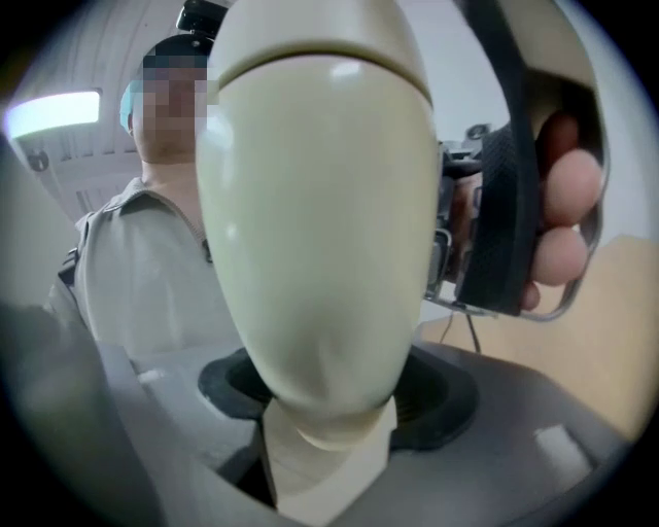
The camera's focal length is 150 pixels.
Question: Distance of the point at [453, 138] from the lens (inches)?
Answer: 13.9 in

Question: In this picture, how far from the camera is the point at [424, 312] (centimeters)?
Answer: 53.3 cm

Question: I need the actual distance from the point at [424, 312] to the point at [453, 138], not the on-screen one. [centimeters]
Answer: 63.1 cm

